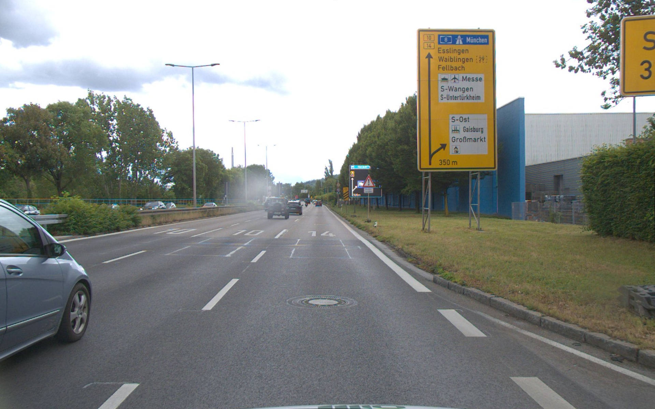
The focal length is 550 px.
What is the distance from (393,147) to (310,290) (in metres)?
36.3

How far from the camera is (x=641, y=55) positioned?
6.57 m

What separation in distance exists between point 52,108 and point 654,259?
7334 centimetres

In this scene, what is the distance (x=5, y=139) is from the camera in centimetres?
6138

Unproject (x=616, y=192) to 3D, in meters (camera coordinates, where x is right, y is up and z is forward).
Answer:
(8.54, 0.25, 16.56)

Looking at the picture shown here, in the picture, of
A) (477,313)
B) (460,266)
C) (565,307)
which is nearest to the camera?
(565,307)

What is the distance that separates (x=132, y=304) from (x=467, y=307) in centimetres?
482

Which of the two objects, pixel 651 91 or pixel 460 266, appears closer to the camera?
pixel 651 91

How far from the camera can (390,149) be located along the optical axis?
150 feet

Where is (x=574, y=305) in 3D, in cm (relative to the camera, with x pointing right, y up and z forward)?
(310, -128, 706)

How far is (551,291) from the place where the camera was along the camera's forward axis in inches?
313

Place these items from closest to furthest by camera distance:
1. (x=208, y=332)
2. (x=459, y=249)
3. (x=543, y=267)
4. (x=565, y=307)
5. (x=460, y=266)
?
(x=208, y=332) < (x=565, y=307) < (x=543, y=267) < (x=460, y=266) < (x=459, y=249)

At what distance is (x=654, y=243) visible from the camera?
47.6 feet

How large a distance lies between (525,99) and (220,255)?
3322 centimetres

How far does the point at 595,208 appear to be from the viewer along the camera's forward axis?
18364 millimetres

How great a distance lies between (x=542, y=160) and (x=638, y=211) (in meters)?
57.3

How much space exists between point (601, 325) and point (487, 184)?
45.0m

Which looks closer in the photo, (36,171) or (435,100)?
(435,100)

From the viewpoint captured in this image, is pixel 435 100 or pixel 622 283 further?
pixel 435 100

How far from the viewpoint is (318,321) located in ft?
22.8

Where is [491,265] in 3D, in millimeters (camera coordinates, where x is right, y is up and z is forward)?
(3146, -1223, 10940)

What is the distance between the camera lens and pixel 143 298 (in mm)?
8427

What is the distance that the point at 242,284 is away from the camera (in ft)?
32.7
